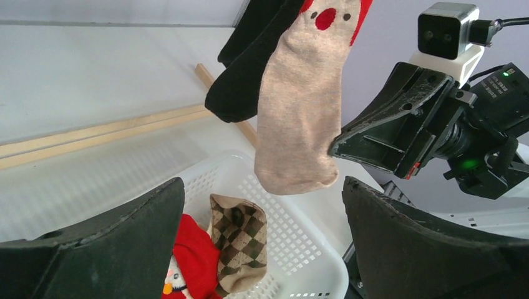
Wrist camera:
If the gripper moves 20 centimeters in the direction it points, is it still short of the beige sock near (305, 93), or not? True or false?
False.
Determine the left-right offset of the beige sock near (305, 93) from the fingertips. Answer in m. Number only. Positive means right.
+0.037
